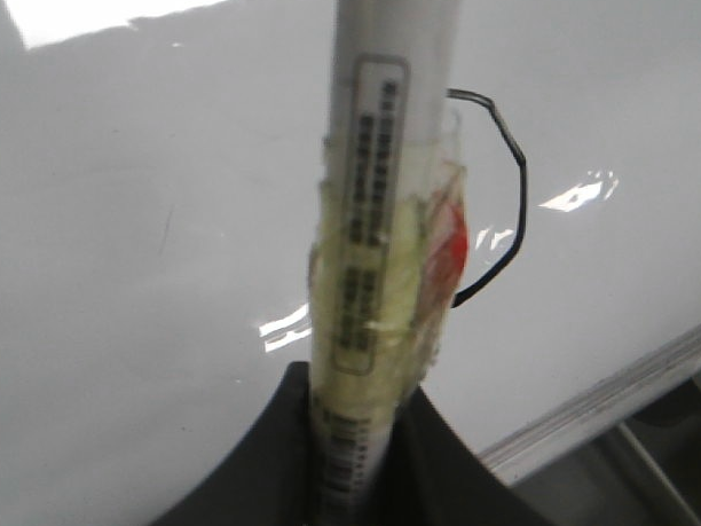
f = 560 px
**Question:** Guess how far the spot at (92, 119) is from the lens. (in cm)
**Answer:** 18 cm

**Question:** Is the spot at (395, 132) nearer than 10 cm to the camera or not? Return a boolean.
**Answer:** true

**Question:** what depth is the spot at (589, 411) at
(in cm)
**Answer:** 26 cm

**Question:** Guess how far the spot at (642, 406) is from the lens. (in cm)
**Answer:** 27 cm

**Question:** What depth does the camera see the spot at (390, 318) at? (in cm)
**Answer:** 8 cm

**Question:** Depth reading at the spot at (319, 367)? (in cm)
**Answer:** 10 cm

